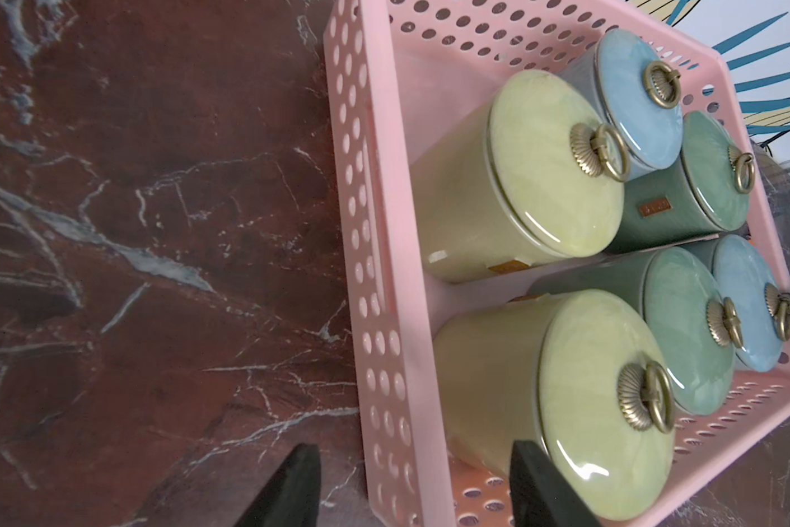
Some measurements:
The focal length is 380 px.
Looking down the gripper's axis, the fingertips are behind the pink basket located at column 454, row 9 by 18.8 cm.
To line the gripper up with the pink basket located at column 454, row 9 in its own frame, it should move 2.3 cm right and 10.3 cm up.
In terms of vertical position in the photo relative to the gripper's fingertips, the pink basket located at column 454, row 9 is further up.
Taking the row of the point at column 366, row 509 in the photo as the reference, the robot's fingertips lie above it.
